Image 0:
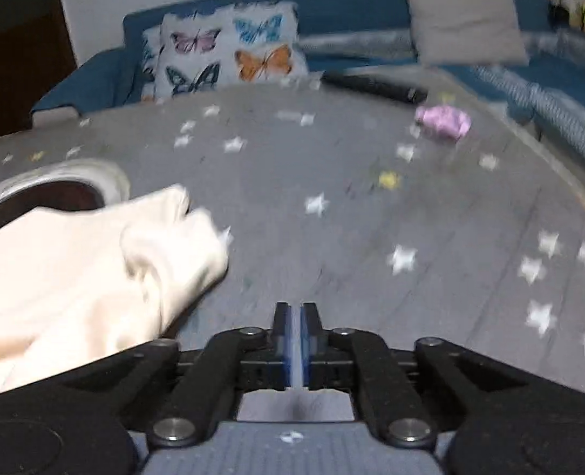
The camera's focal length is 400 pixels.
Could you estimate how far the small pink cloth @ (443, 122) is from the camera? about 43.4 cm
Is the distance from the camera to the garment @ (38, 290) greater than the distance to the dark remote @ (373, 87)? no
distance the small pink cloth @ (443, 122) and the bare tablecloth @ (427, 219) about 17.5 cm
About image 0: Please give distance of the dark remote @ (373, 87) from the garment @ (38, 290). about 48.5 cm
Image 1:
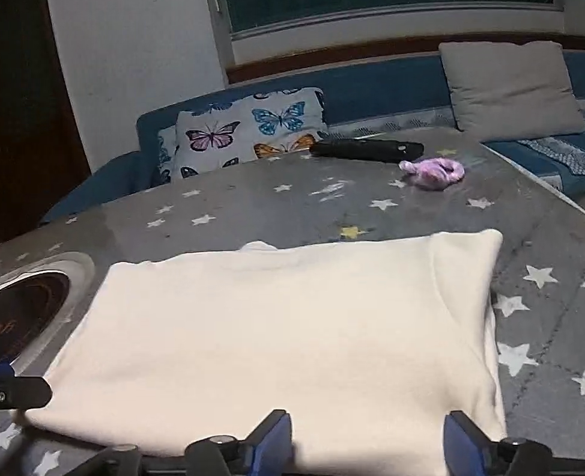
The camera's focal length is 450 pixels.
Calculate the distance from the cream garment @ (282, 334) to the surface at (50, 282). about 36.7 cm
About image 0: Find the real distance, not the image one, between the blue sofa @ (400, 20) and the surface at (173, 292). about 186.9 cm
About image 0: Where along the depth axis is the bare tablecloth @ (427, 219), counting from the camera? about 32.3 cm
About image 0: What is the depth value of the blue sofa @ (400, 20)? about 166.6 cm
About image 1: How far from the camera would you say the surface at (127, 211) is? about 60.4 cm
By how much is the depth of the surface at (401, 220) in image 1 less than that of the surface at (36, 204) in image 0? 5.8 cm
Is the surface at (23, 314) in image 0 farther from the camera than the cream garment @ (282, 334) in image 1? yes
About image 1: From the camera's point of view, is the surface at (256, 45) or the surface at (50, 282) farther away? the surface at (256, 45)
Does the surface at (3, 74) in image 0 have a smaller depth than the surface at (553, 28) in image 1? yes
